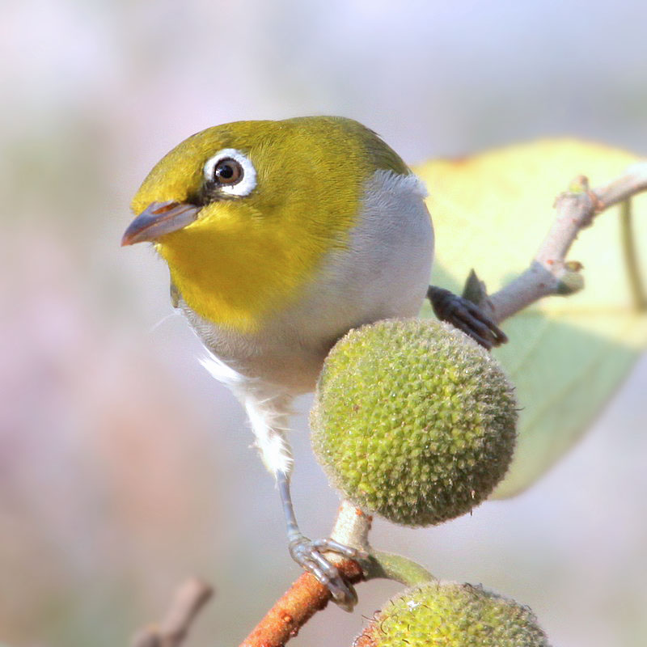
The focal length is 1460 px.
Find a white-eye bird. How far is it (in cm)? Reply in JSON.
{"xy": [292, 266], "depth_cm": 16.4}
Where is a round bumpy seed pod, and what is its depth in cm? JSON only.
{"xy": [412, 420], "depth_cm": 14.1}
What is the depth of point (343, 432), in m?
0.144
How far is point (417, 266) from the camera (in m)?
0.175
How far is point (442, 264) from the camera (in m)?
0.203
